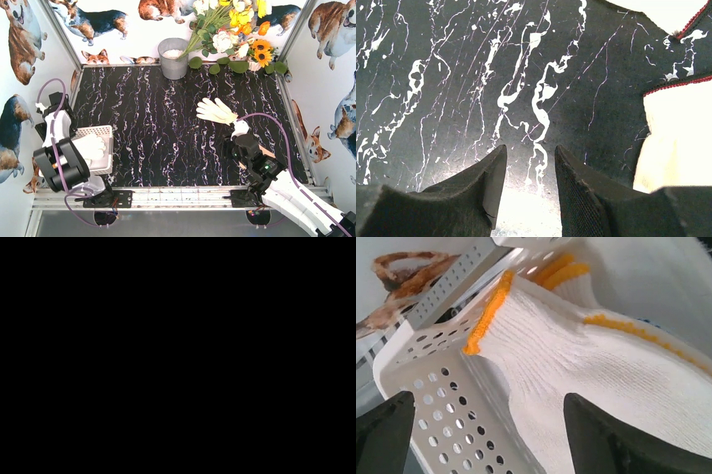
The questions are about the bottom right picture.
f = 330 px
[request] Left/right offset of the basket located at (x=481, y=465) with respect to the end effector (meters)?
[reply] 0.007 meters to the left
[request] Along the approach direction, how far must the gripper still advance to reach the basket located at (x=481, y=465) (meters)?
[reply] 0.022 meters
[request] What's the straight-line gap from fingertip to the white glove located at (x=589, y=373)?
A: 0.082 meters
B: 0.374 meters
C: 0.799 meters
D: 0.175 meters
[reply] A
